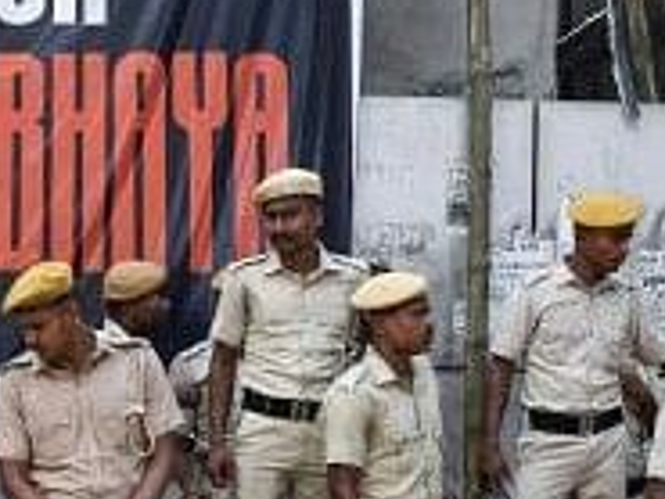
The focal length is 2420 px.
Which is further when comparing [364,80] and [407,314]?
[364,80]

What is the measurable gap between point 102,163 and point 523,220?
1.71 meters

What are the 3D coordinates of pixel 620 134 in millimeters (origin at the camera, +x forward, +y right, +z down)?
(9928, 1163, -468)

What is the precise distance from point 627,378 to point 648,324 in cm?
21

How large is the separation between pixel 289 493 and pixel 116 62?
1.99 metres

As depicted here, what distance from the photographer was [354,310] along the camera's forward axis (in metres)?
8.48

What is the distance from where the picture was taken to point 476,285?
9598 mm

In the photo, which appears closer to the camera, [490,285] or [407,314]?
[407,314]

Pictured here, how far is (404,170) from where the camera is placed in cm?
977

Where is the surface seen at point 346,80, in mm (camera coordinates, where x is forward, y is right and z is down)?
(9613, 56, -669)

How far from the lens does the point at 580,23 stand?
14287 millimetres

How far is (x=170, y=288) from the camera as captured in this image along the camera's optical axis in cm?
948

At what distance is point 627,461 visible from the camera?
29.7ft

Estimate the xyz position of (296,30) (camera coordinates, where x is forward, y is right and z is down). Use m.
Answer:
(9.64, -0.14, -0.87)

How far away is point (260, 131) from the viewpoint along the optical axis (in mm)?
9579

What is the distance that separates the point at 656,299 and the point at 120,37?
2398 millimetres

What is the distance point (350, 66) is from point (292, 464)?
6.06 ft

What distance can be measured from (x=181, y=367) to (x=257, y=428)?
796 mm

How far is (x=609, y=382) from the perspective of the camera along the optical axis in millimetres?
8869

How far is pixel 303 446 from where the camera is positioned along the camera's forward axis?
8.53 metres
